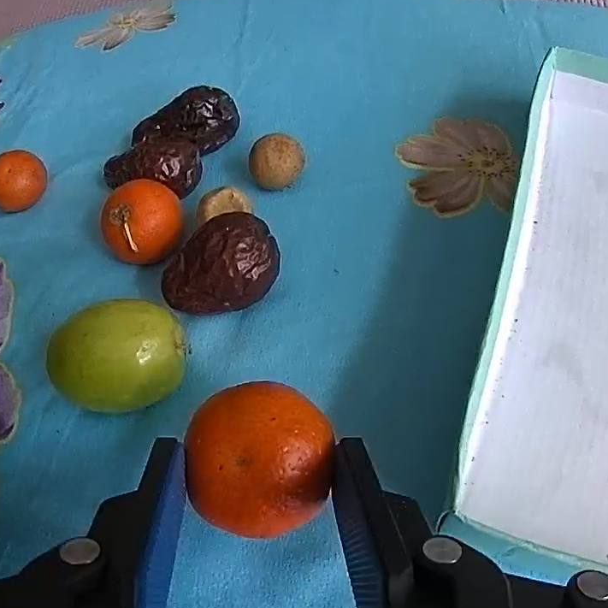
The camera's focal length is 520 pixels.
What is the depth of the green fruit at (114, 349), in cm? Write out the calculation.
Actual span ≈ 3.8 cm
Edges: (104, 301), (128, 411)
Apparent span = √((128 - 104)² + (411 - 301)²) = 113 px
Distance from the camera = focal length · actual span / apparent span = 520 · 3.8 / 113 = 17.5 cm
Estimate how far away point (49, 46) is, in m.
0.39
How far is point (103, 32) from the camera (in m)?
0.38
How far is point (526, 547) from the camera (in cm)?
10.5
